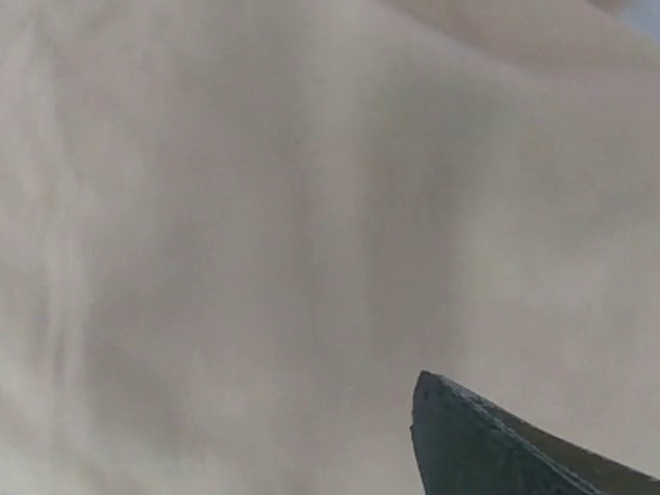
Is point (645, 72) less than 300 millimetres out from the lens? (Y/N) Y
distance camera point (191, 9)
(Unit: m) around 0.190 metres
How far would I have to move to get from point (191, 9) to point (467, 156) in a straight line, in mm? around 79 millimetres
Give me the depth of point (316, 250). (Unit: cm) around 19.2 centimetres
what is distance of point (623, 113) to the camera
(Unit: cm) around 19.7 centimetres
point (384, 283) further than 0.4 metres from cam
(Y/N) N
